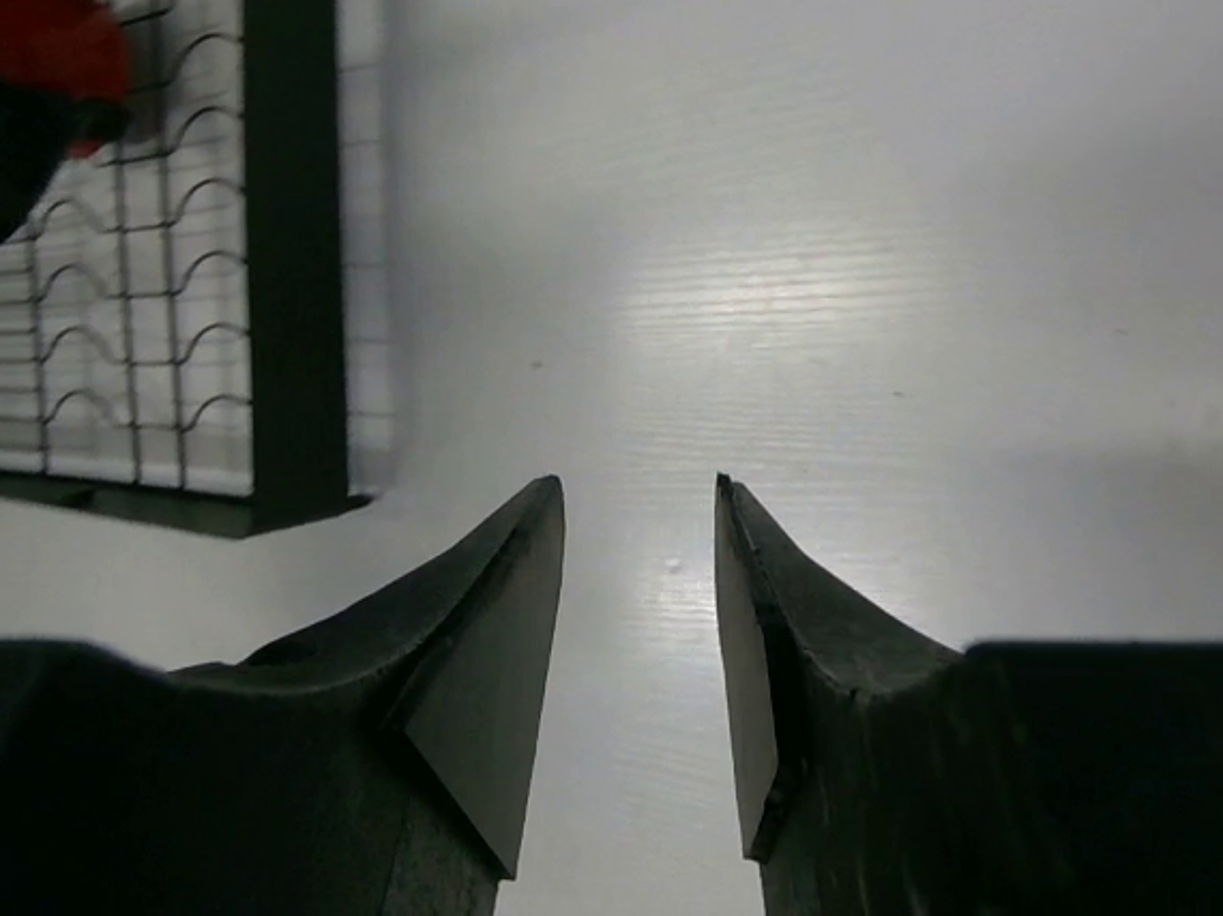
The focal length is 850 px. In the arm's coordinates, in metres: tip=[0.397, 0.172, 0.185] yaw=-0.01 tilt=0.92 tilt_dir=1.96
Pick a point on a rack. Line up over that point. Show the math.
Rack: pixel (155, 352)
Spot straight below the gripper: (871, 427)
Error right in the image ≈ -0.376 m
Error up in the image ≈ 0.027 m
Image right, in the arm's axes = (cos(yaw), sin(yaw)) = (cos(-0.01), sin(-0.01)) = (1.000, -0.010)
Image up, in the arm's axes = (-sin(yaw), cos(yaw)) = (0.010, 1.000)
Move = error right × image right + error up × image up = -0.376 × (1.000, -0.010) + 0.027 × (0.010, 1.000) = (-0.376, 0.031) m
New position = tip + move = (0.397, 0.172) + (-0.376, 0.031) = (0.021, 0.203) m
Length of the move = √((-0.376)² + 0.031²) = 0.377 m
Lined up already (within 0.02 m)? 0.377 ≥ 0.02, so no
